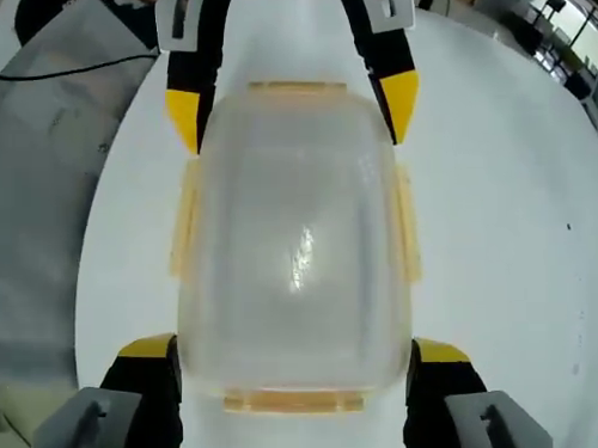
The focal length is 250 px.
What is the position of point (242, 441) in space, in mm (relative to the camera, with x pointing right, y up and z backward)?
(-41, -165, -136)

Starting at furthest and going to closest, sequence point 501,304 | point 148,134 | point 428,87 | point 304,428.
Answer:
point 428,87
point 148,134
point 501,304
point 304,428

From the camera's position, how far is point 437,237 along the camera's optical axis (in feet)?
0.631

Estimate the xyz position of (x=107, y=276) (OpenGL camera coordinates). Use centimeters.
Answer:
(-16.7, -4.5, -17.1)

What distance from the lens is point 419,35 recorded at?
308 millimetres

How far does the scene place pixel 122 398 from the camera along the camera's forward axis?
47 millimetres

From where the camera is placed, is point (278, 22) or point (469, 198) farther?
point (278, 22)

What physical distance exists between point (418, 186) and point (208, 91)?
0.598ft

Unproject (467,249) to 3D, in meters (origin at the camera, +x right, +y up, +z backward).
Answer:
(0.150, -0.021, -0.190)

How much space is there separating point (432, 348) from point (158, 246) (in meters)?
0.198

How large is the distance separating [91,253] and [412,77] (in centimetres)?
28.0

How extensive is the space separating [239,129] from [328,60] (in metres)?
0.190

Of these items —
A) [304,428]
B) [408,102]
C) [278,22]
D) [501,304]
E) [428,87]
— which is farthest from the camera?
[278,22]

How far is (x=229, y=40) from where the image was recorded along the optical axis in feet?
0.906

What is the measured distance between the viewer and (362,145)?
15.3cm

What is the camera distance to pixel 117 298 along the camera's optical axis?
16.6 cm

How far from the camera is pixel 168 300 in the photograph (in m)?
0.169

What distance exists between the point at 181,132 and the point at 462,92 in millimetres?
346

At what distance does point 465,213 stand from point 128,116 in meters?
0.375

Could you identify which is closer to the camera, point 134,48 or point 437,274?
point 437,274

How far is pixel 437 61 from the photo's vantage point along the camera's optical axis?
0.281 metres

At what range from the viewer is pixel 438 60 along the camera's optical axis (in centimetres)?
28.3

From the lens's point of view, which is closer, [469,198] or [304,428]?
[304,428]
